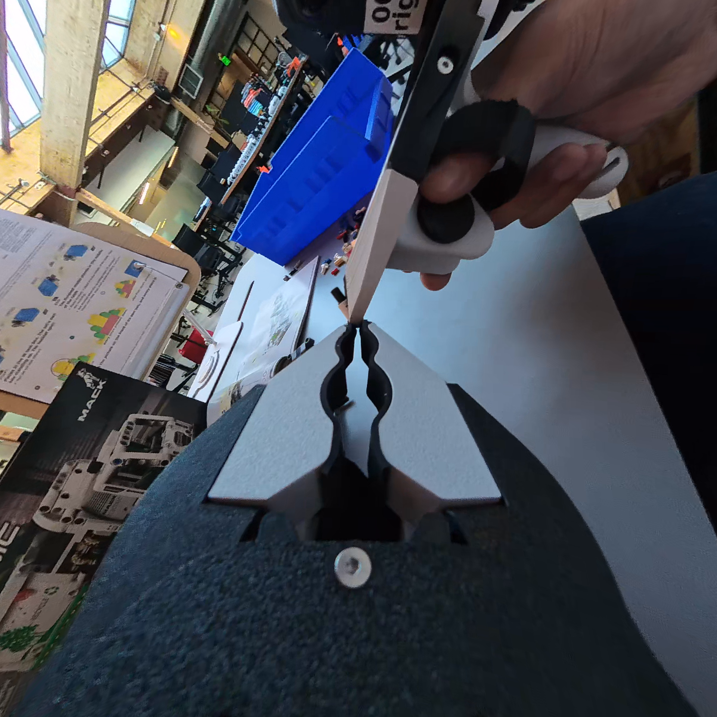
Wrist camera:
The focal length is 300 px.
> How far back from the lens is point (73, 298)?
Roughly 50.0 cm.
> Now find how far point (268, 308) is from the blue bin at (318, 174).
Roughly 22.9 cm.
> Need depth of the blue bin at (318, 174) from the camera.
Roughly 41.5 cm.
